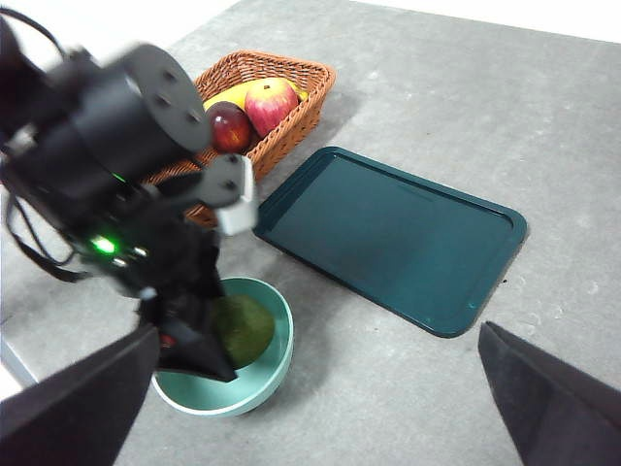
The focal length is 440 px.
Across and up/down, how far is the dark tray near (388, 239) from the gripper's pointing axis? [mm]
Go 74 millimeters right and 101 millimeters down.
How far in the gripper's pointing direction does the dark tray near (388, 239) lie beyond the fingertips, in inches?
12.6 inches.
